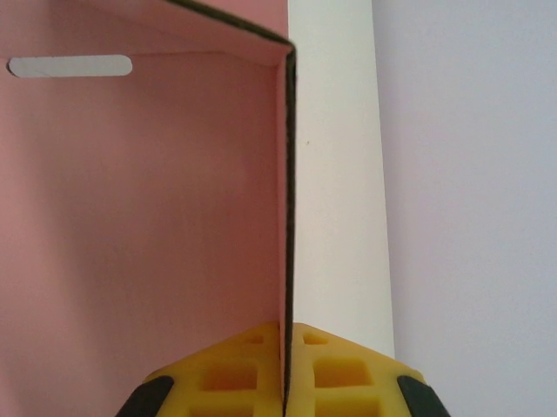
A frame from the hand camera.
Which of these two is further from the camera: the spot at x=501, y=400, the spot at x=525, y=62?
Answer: The more distant is the spot at x=501, y=400.
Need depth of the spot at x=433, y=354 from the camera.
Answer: That's 491 millimetres.
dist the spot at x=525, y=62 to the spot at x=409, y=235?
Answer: 235 millimetres or so.
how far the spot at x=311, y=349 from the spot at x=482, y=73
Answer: My estimate is 400 millimetres.
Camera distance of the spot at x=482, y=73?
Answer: The depth is 363 millimetres.
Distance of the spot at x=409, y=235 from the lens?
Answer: Roughly 466 millimetres.
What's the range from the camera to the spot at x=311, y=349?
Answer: Approximately 74 millimetres.
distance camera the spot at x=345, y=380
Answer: Somewhere near 72 millimetres.
